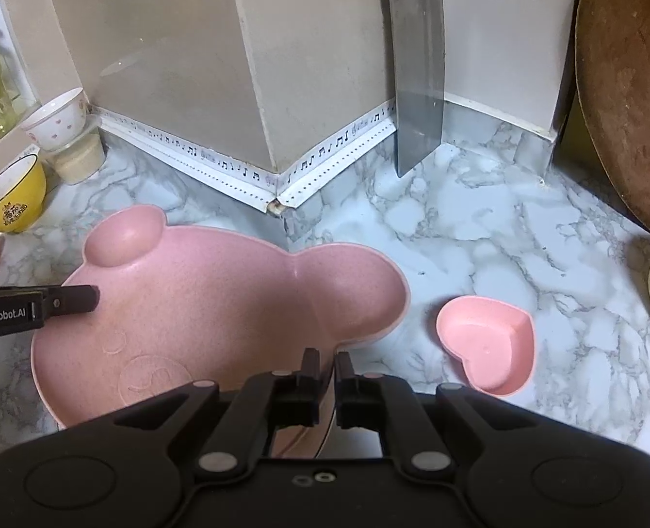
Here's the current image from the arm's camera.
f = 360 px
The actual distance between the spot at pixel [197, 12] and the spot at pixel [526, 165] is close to 347 mm.
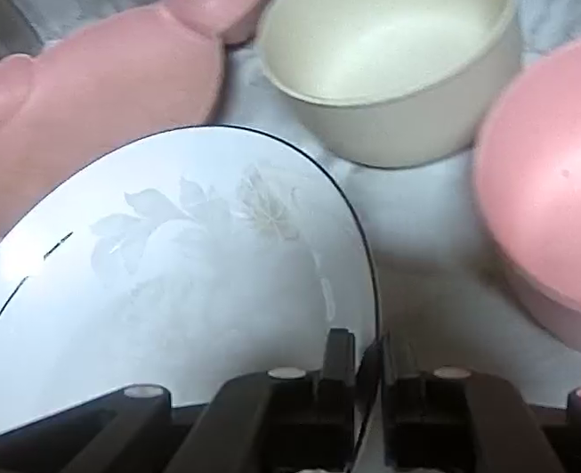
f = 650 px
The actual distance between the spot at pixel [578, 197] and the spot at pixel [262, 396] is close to 184 mm.
